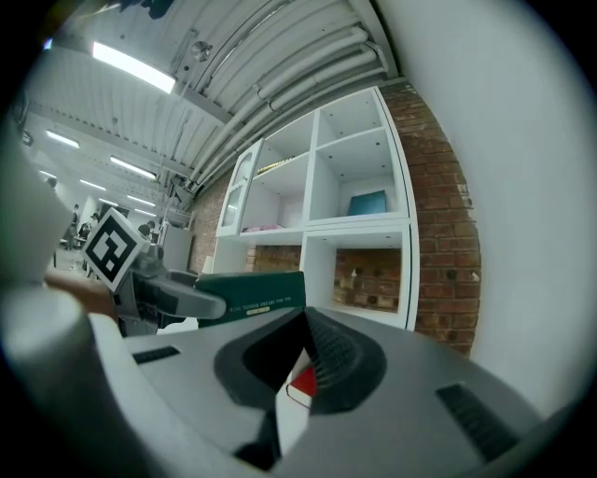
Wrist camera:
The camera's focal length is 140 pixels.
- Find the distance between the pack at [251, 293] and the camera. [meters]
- Maybe 0.170 meters.
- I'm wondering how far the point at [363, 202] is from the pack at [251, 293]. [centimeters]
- approx 54.7 centimeters
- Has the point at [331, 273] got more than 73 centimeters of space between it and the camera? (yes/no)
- No.
